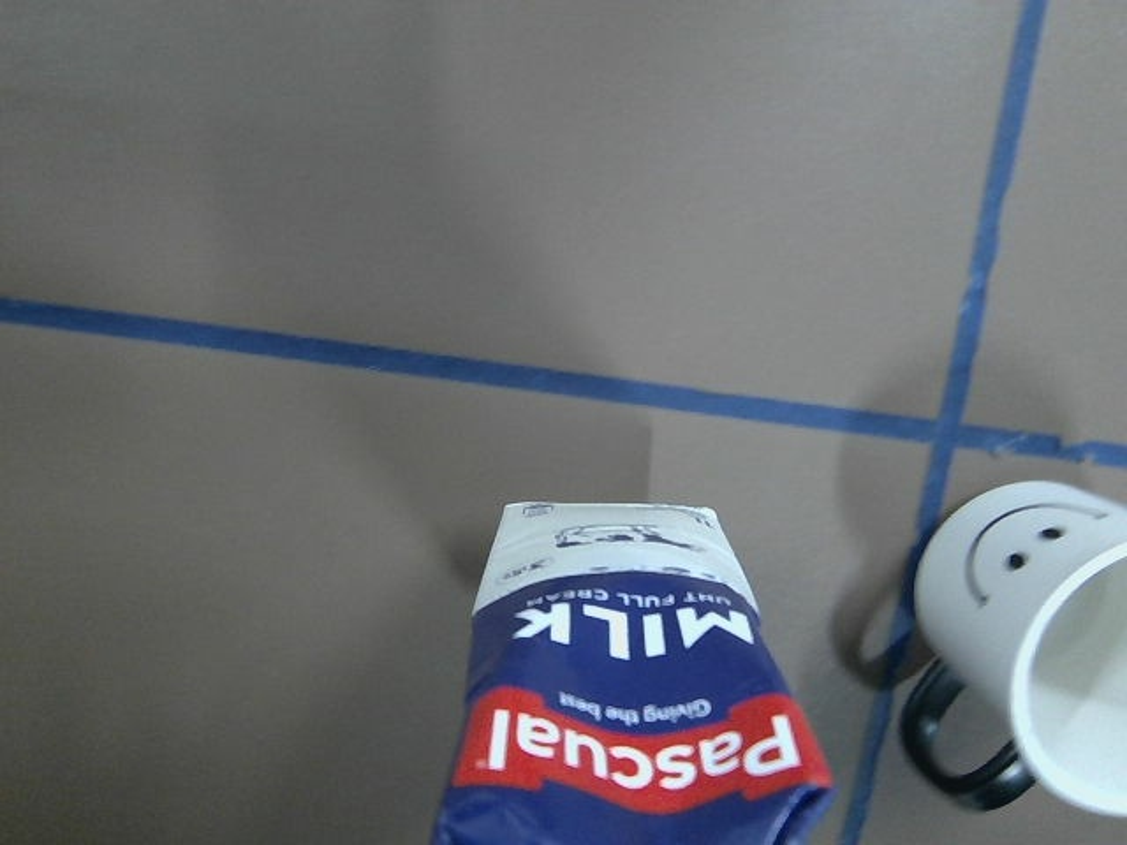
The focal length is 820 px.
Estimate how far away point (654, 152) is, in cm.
30.9
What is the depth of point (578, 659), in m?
0.177
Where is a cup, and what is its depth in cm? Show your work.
Position in the image: (1023, 573)
Endpoints: (1013, 484), (1013, 798)
Span in pixels = 798 - 484 = 314 px
True span ~ 11.5 cm
Distance = focal length * true span / span in pixels = 820 * 11.5 / 314 = 30.0 cm
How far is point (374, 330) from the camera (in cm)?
31.7
